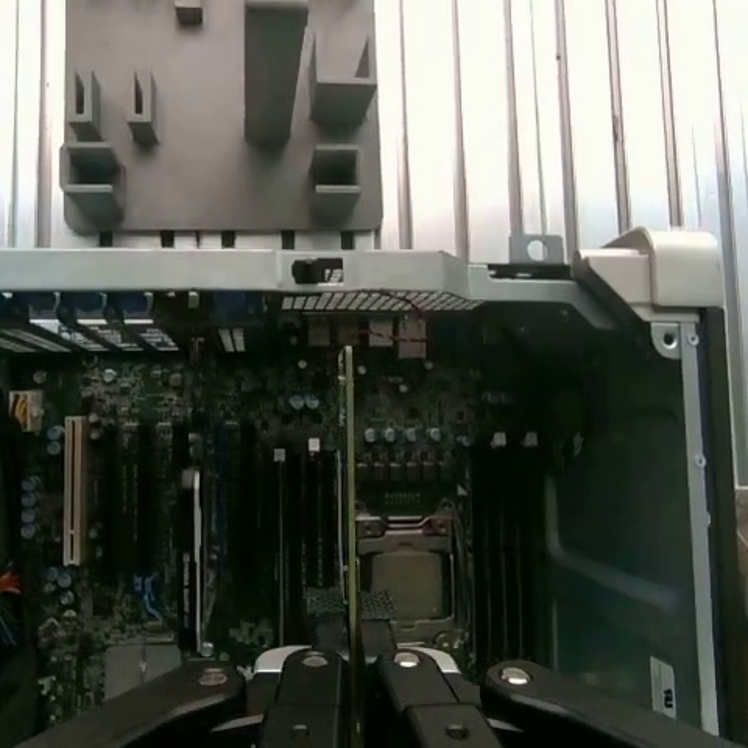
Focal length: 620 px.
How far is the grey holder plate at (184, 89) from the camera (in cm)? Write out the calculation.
True size ≈ 19.9 cm
Edge pixels: (67, 116), (376, 116)
Apparent size = 376 - 67 = 309 px
Distance = focal length · true size / apparent size = 620 · 19.9 / 309 = 39.9 cm
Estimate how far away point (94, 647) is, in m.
0.363
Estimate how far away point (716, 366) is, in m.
0.249
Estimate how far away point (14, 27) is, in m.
0.407
